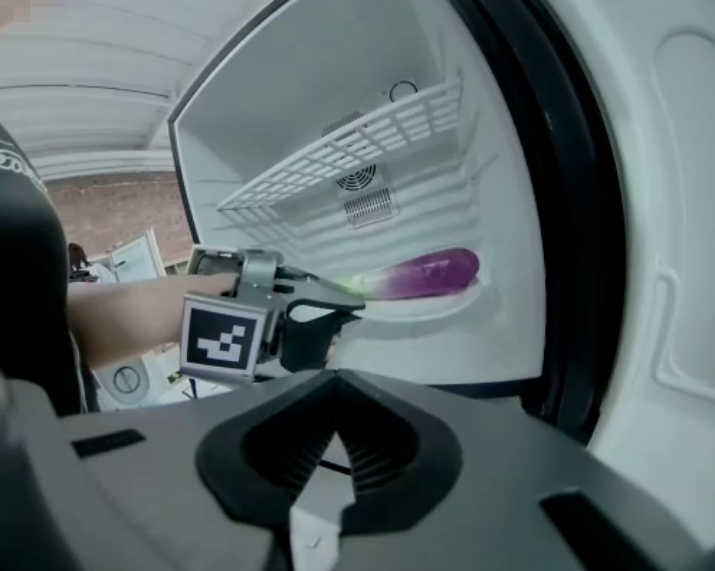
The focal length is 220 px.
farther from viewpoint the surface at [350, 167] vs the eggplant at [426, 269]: surface at [350, 167]
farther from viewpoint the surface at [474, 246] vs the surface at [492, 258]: surface at [474, 246]
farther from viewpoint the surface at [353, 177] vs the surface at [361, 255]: surface at [361, 255]
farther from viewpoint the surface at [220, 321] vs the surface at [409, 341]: surface at [409, 341]
